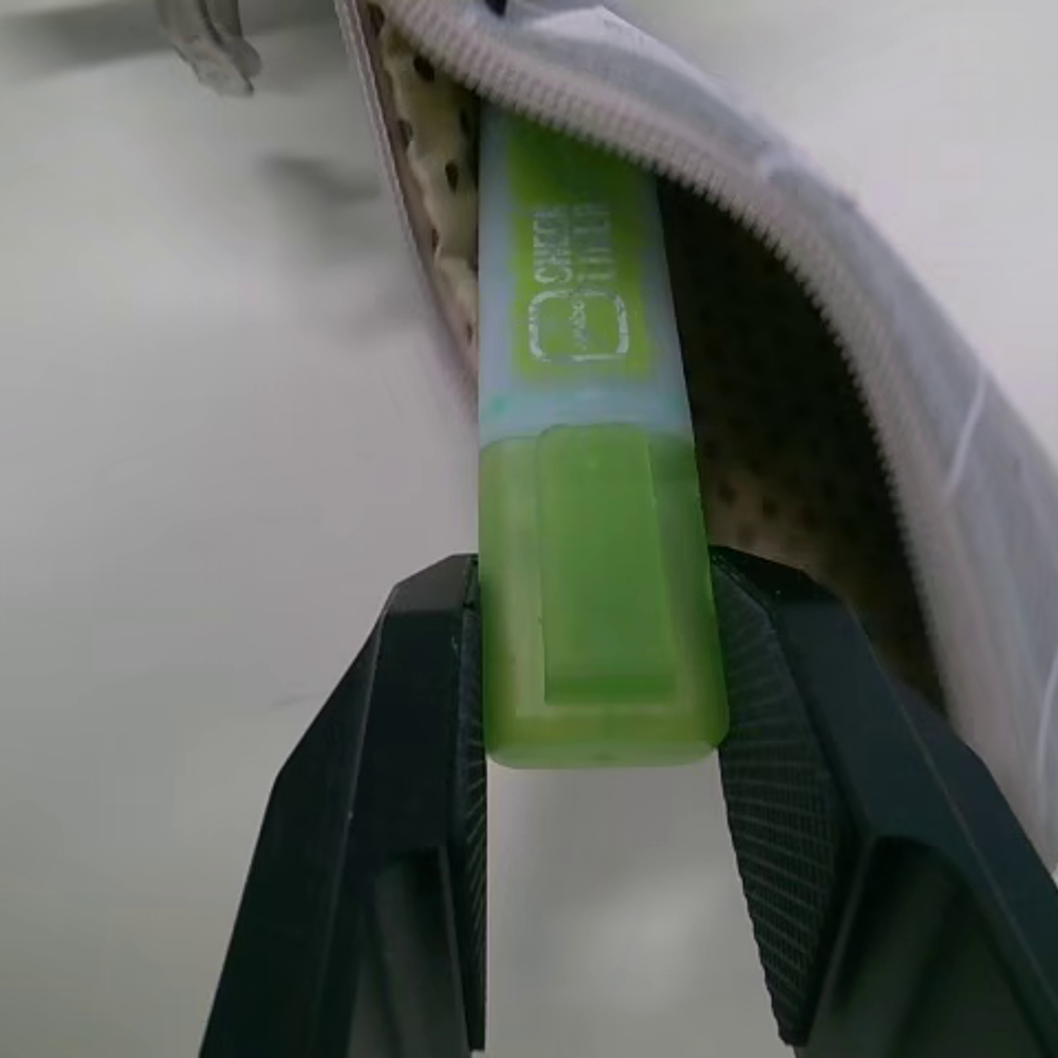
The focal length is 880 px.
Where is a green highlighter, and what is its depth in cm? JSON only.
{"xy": [600, 651], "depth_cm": 8.4}
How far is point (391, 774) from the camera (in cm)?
6.4
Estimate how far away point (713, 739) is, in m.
0.083
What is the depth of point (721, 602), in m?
0.088
